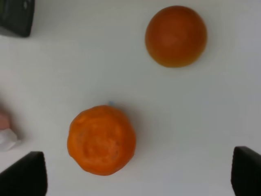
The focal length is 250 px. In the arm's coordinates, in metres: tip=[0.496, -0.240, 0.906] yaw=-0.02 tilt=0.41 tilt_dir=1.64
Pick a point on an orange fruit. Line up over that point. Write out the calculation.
Orange fruit: pixel (101, 140)
Spot straight below the gripper: (139, 127)
Offset right in the picture ≈ -0.039 m
Offset up in the picture ≈ -0.009 m
Picture right, in the arm's axes = (cos(yaw), sin(yaw)) = (cos(-0.02), sin(-0.02)) = (1.000, -0.020)
Picture up, in the arm's axes = (-sin(yaw), cos(yaw)) = (0.020, 1.000)
Move = offset right · picture right + offset up · picture up = -0.039 · (1.000, -0.020) + (-0.009) · (0.020, 1.000) = (-0.039, -0.008) m
Goal = tip + move = (0.496, -0.240) + (-0.039, -0.008) = (0.457, -0.248) m
Distance to move = √((-0.039)² + (-0.008)²) = 0.040 m
Lined up before moving (within 0.02 m)? 0.040 ≥ 0.02, so no
